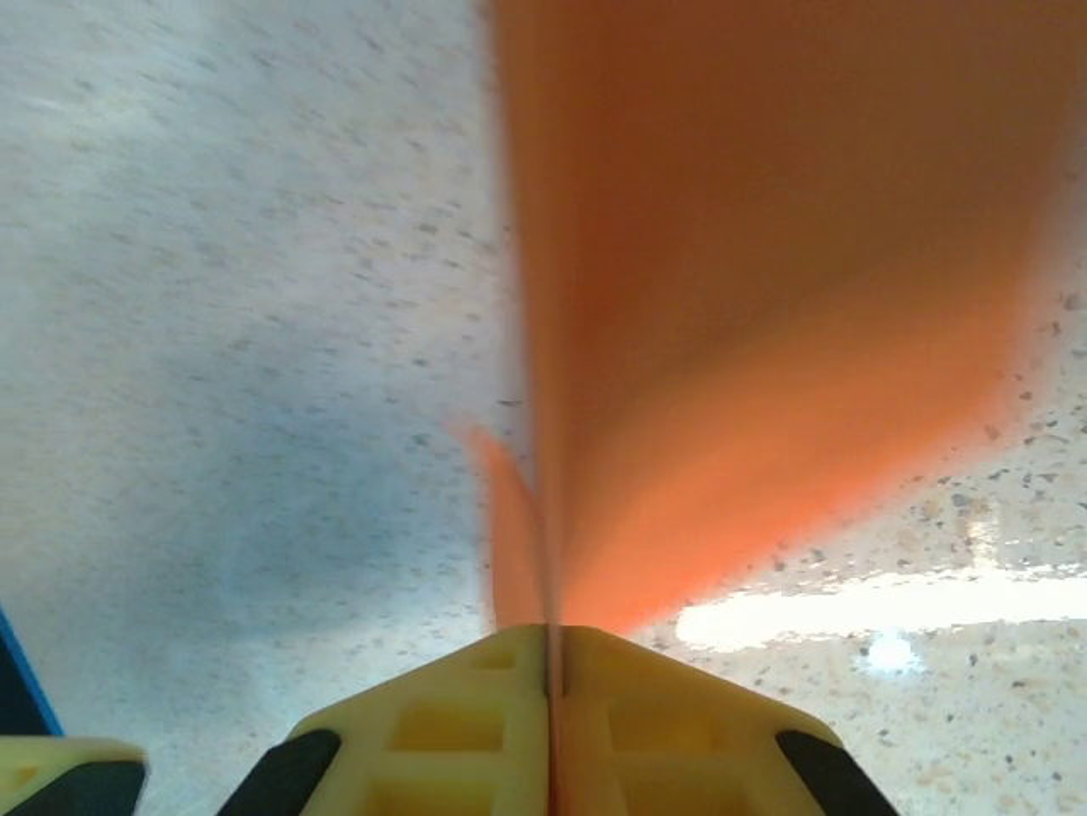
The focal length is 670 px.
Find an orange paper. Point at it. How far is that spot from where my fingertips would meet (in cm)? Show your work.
Where the fingertips would meet: pixel (555, 662), depth ≈ 9.3 cm
Orange paper: pixel (766, 306), depth ≈ 13.2 cm
Forward = object depth - fingertip depth = 13.2 - 9.3 = 3.9 cm
Right of the fingertips ≈ 4.3 cm
Down from the fingertips ≈ -5.6 cm
Total distance = sqrt(forward^2 + right^2 + down^2) = sqrt(3.9^2 + 4.3^2 + (-5.6)^2) = 8.1 cm
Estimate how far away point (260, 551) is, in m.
0.29
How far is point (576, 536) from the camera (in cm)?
17.2
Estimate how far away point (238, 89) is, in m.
0.21
